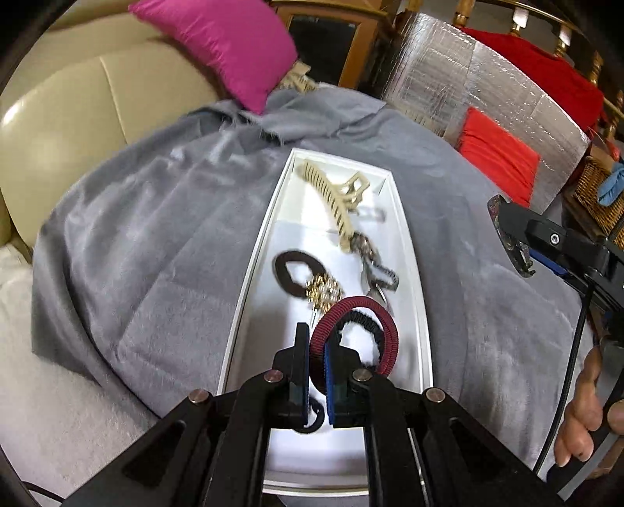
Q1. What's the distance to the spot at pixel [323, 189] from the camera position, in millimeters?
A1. 258 mm

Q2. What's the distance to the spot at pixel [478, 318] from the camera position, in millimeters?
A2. 222 mm

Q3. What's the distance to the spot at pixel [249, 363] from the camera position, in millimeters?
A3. 152 mm

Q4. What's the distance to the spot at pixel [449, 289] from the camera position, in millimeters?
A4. 238 mm

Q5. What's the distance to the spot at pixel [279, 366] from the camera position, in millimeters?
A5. 86 mm

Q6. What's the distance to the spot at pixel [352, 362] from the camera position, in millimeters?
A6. 86 mm

